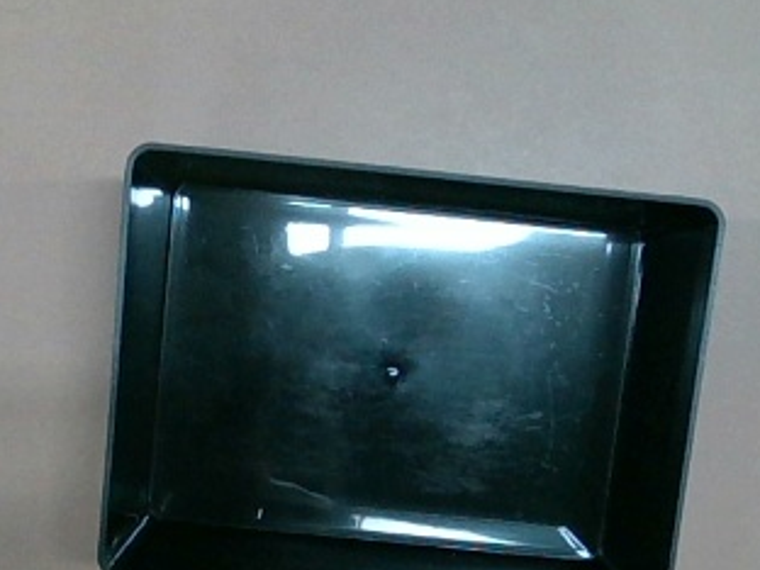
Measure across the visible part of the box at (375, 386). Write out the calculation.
Actual size ≈ 33.1 cm
Edges: (118, 361), (693, 417)
Size in pixels = √((693 − 118)² + (417 − 361)²) = 578 px
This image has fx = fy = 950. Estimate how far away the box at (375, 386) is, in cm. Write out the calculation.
Distance from the camera = focal length × actual size / size in pixels = 950 × 33.1 / 578 = 54.4 cm
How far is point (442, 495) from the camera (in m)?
0.623
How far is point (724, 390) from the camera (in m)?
0.613
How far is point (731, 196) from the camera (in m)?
0.598
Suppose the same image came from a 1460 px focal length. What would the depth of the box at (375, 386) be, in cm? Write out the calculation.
Distance from the camera = focal length × actual size / size in pixels = 1460 × 33.1 / 578 = 83.6 cm
